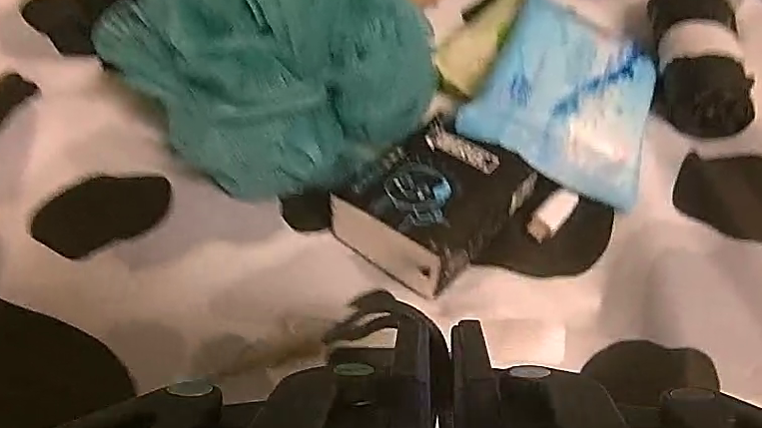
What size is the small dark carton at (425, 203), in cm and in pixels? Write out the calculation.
Physical size ≈ 6.4 cm
Edge pixels: (369, 259), (483, 146)
Size in pixels = √((483 - 369)² + (259 - 146)²) = 161 px
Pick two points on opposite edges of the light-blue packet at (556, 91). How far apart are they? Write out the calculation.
Physical size ≈ 7.2 cm
Edge pixels: (496, 60), (642, 136)
Size in pixels = √((642 - 496)² + (136 - 60)²) = 165 px
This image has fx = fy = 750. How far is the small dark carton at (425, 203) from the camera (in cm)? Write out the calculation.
Depth = focal length · physical size / size in pixels = 750 · 6.4 / 161 = 29.8 cm
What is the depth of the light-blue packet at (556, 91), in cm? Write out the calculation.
Depth = focal length · physical size / size in pixels = 750 · 7.2 / 165 = 32.7 cm
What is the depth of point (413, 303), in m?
0.269
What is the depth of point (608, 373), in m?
0.245
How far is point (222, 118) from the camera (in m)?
0.271
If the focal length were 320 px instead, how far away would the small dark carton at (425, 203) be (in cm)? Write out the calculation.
Depth = focal length · physical size / size in pixels = 320 · 6.4 / 161 = 12.7 cm
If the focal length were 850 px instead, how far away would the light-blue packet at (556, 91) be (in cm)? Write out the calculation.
Depth = focal length · physical size / size in pixels = 850 · 7.2 / 165 = 37.1 cm
